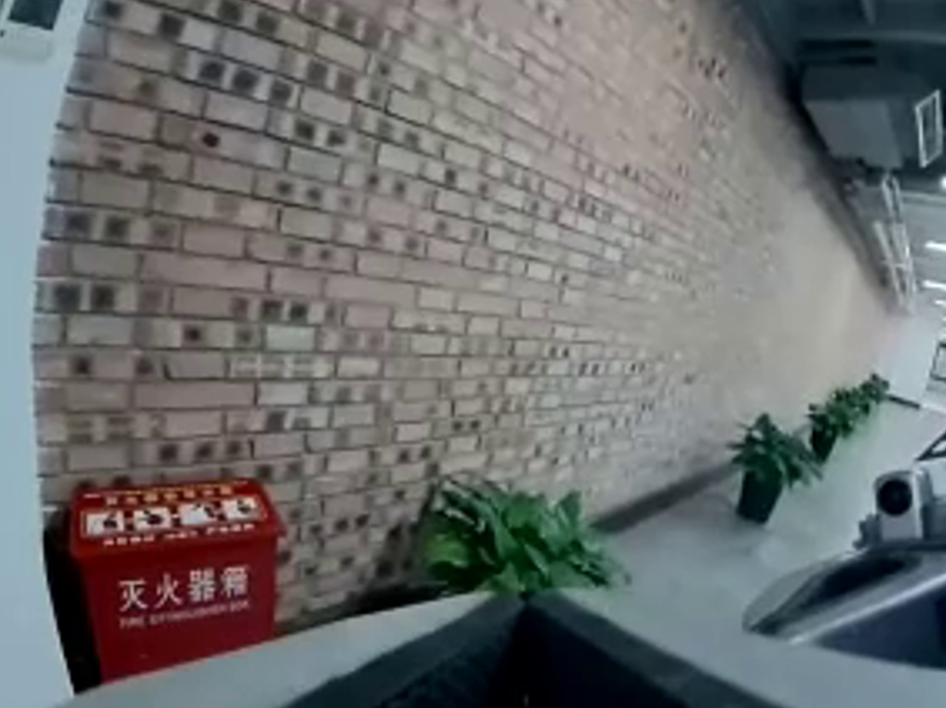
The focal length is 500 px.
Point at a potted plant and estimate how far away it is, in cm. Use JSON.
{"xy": [486, 539], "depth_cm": 118.4}
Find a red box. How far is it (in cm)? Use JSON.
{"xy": [175, 562], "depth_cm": 71.4}
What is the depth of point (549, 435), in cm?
177.6
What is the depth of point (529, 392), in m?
1.639
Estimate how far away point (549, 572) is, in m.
1.092
